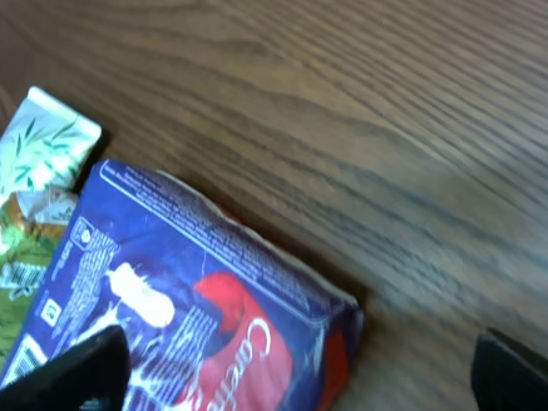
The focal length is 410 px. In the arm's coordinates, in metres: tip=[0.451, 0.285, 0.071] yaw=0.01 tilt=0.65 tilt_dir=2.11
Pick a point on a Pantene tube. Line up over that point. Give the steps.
Pantene tube: pixel (47, 140)
Where the gripper would land: (330, 329)
Gap right in the image ≈ -0.177 m
Gap up in the image ≈ 0.084 m
Image right, in the arm's axes = (cos(yaw), sin(yaw)) = (cos(0.01), sin(0.01)) = (1.000, 0.010)
Image up, in the arm's axes = (-sin(yaw), cos(yaw)) = (-0.010, 1.000)
Move = gap right × image right + gap up × image up = -0.177 × (1.000, 0.010) + 0.084 × (-0.010, 1.000) = (-0.178, 0.082) m
New position = tip + move = (0.451, 0.285) + (-0.178, 0.082) = (0.273, 0.367) m
Length of the move = √((-0.178)² + 0.082²) = 0.196 m
Lined up before the move (within 0.02 m)? 0.196 ≥ 0.02, so no
